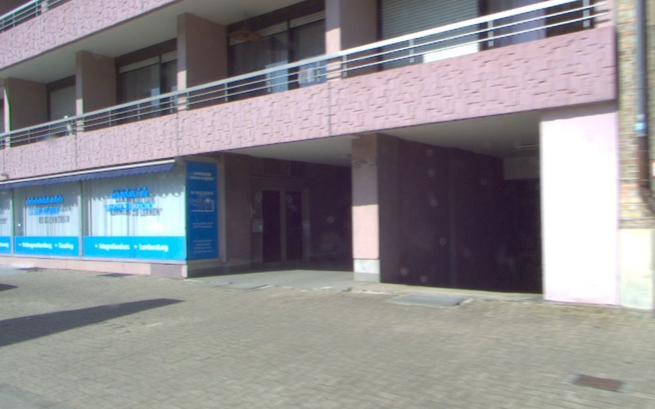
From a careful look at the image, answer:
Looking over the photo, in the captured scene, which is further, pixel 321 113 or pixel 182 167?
pixel 182 167

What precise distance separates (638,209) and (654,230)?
1.06ft

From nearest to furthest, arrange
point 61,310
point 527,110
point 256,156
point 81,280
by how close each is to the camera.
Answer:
point 527,110, point 61,310, point 81,280, point 256,156

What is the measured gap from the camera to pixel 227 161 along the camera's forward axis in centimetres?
1306

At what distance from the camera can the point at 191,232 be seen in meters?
12.5

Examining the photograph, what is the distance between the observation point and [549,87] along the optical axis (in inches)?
278

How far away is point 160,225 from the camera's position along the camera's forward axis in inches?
522

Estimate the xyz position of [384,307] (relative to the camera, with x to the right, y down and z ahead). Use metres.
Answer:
(0.82, 1.42, 7.69)

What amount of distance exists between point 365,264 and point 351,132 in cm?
255

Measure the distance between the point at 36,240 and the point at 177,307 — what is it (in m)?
10.2

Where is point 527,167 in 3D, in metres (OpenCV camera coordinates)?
(5.38, -0.96, 14.16)

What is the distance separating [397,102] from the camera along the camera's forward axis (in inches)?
340

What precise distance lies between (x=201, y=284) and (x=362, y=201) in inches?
144

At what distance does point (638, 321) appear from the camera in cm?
603

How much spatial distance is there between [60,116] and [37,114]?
0.76 m

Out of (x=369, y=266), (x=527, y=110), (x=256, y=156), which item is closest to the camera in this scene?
(x=527, y=110)

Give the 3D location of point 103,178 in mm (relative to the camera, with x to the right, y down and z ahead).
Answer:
(-5711, -630, 14778)

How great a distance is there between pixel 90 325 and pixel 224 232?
5266 mm

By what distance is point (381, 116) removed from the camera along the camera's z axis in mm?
8846

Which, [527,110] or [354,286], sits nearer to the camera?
[527,110]

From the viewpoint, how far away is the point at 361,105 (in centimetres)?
912

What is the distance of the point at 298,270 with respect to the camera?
12.8m

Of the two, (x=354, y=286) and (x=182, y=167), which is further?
(x=182, y=167)
